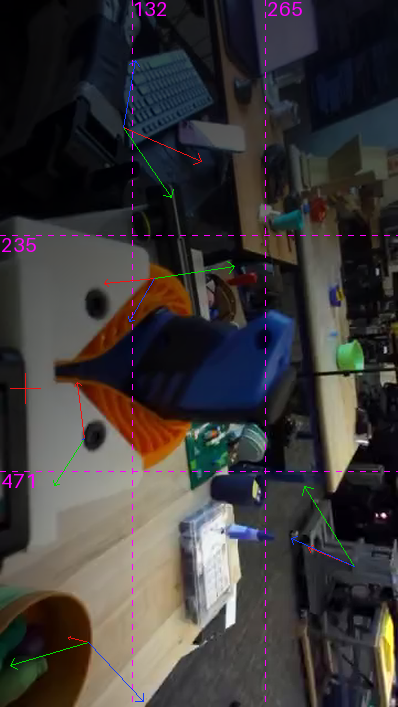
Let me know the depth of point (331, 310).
2.48 m
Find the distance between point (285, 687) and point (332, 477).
2.30 m
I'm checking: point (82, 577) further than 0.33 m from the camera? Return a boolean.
true
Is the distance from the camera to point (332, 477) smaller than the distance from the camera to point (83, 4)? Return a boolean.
false
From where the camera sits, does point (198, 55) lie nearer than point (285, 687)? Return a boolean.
true
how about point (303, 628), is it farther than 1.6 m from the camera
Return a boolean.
true
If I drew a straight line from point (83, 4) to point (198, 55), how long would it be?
2.75 m
